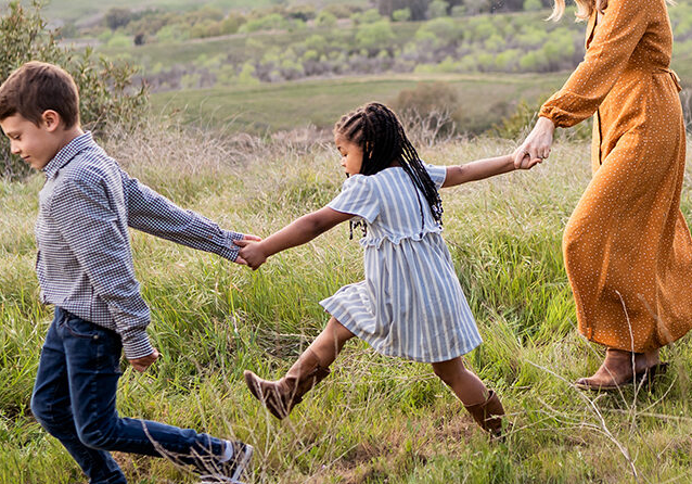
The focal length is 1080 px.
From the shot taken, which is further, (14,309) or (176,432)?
(14,309)

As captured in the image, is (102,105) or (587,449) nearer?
(587,449)

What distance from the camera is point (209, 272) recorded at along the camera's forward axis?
6.52 metres

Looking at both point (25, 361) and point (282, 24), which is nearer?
point (25, 361)

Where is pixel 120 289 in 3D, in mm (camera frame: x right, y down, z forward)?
(-788, 162, 4024)

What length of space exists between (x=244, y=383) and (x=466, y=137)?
29.3ft

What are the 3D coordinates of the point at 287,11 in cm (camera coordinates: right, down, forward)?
(-395, -1590, 7498)

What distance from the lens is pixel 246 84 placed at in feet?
143

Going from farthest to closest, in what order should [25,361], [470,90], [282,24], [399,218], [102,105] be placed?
1. [282,24]
2. [470,90]
3. [102,105]
4. [25,361]
5. [399,218]

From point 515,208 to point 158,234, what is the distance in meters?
3.84

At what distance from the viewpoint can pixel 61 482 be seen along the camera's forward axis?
4.84 m

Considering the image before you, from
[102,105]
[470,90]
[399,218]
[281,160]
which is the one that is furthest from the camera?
[470,90]

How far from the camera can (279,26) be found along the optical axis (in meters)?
67.3

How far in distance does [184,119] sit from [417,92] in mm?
14557

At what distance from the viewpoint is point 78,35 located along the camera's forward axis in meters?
67.5

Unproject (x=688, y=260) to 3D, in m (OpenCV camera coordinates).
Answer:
(1.61, 0.09, 4.96)

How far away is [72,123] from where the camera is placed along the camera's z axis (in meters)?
4.11

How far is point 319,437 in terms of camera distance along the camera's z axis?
15.9ft

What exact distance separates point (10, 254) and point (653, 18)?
5.16m

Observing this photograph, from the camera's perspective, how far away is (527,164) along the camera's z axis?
169 inches

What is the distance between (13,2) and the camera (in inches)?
674

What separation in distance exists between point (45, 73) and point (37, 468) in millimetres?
1783

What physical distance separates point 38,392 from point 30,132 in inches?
38.3
